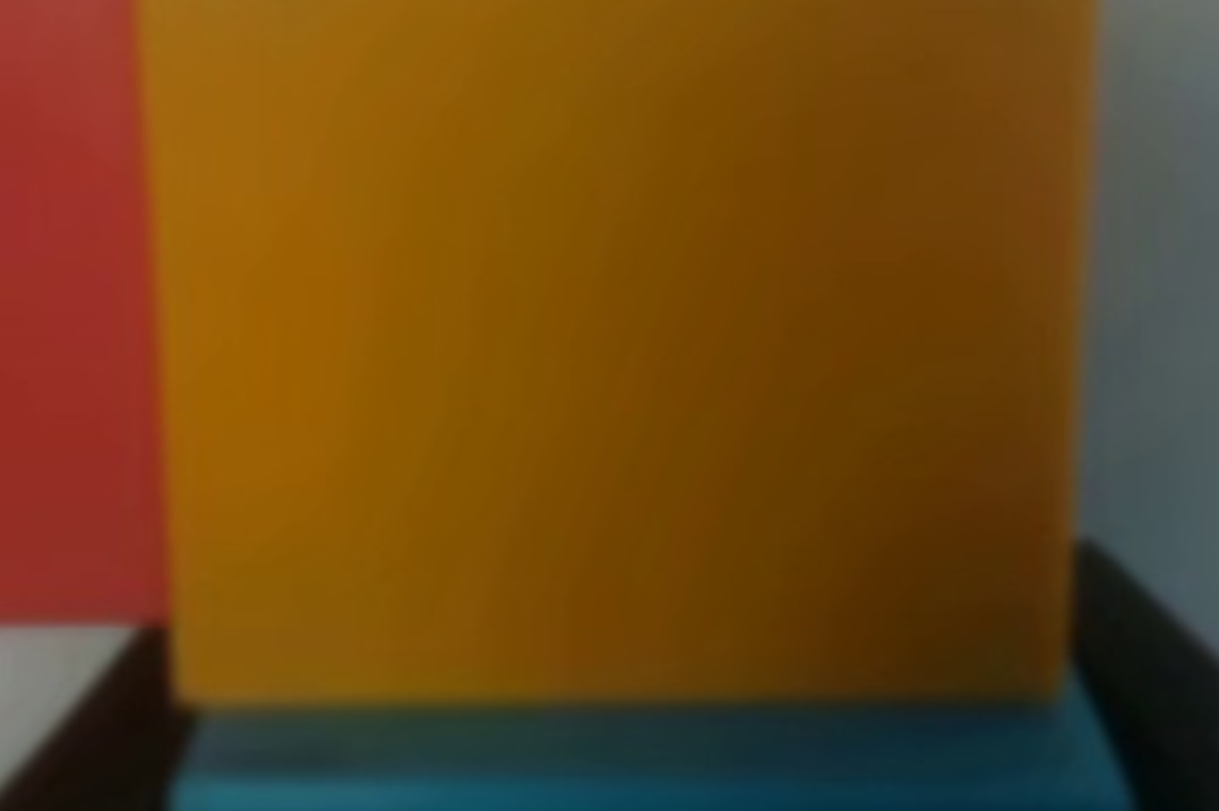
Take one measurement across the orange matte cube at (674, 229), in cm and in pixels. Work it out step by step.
Actual size ~ 3.8 cm
Edge pixels: (156, 233), (1080, 226)
Size in pixels = sqrt((1080 - 156)**2 + (233 - 226)**2) = 924 px
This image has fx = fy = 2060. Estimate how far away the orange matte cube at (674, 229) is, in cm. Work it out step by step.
Distance = focal length * actual size / size in pixels = 2060 * 3.8 / 924 = 8.5 cm
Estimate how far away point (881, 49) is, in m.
0.082
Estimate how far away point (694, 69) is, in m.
0.082
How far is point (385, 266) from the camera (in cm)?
8.5
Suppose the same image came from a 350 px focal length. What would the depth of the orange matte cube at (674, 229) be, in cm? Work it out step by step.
Distance = focal length * actual size / size in pixels = 350 * 3.8 / 924 = 1.4 cm
